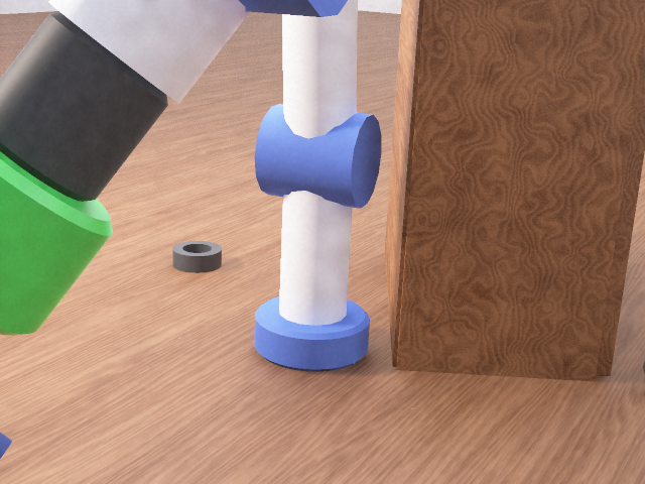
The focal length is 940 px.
Of point (123, 68) and point (104, 304), the camera is closer to point (123, 68).
The range from the camera to point (138, 161) is 1482 mm.
Point (36, 179) appears at a camera distance of 331 mm.
Depth comparison of point (266, 354) and point (42, 77): the farther is point (266, 354).
Point (113, 159) lies at roughly 346 mm from the camera.
